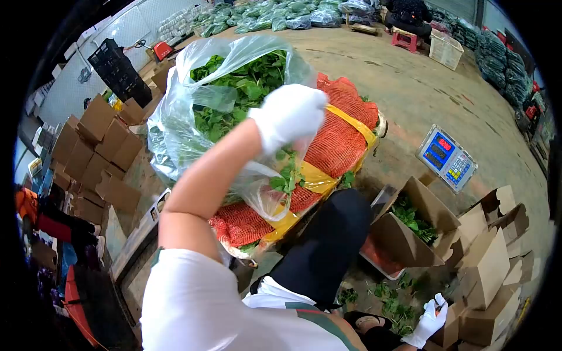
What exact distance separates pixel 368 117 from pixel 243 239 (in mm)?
489

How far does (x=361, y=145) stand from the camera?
17.82 inches

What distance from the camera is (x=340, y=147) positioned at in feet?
1.454

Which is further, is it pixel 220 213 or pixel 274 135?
pixel 220 213

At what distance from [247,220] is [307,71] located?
0.452 metres

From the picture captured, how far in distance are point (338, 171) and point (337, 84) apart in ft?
0.969

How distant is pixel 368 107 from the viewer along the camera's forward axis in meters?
0.489

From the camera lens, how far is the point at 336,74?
3.633ft

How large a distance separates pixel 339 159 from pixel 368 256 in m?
0.422

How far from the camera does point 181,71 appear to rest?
0.263m

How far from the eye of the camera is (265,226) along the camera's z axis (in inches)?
17.41

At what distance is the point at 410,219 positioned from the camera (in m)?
0.468

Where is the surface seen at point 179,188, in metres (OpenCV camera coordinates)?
(-0.145, 0.011, 0.212)

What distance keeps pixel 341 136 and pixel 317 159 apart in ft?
0.307

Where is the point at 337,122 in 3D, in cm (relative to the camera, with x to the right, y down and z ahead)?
(14.2, -16.1, 47.7)

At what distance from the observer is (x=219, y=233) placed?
44.3 cm

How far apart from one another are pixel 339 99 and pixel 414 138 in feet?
2.223

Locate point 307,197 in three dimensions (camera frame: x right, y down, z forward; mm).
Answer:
(53, 45, 447)

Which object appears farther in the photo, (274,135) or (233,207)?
(233,207)

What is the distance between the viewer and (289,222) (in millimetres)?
445

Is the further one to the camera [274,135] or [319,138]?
[319,138]
